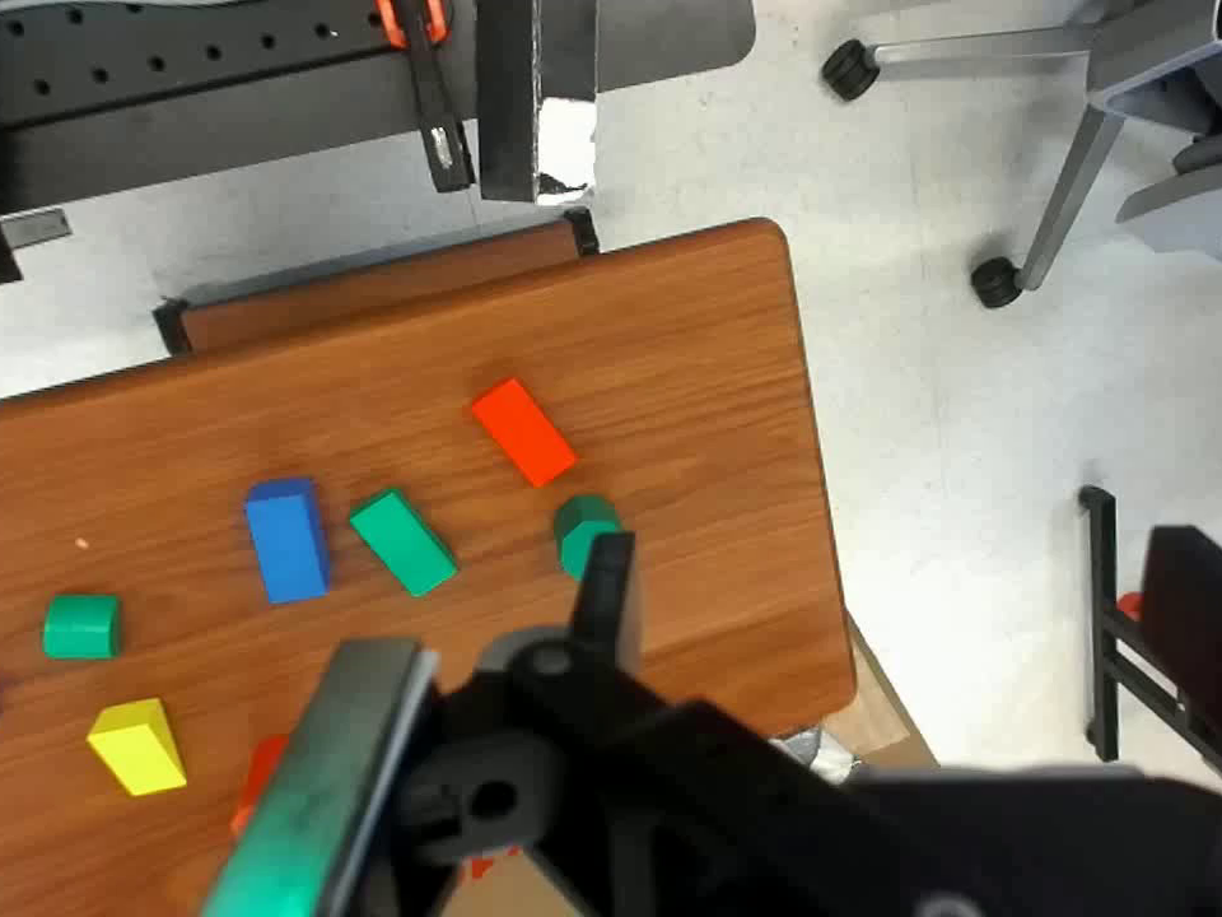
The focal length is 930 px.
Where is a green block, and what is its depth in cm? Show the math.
Position in the image: (395, 533)
Edge pixels: (368, 500), (439, 584)
Span in the image = sqrt((439 - 368)**2 + (584 - 500)**2) = 110 px
Real span ~ 6.1 cm
Depth = focal length * real span / span in the image = 930 * 6.1 / 110 = 51.6 cm
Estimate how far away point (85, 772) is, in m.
0.533
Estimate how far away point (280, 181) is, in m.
1.090
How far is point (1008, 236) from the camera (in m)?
1.334
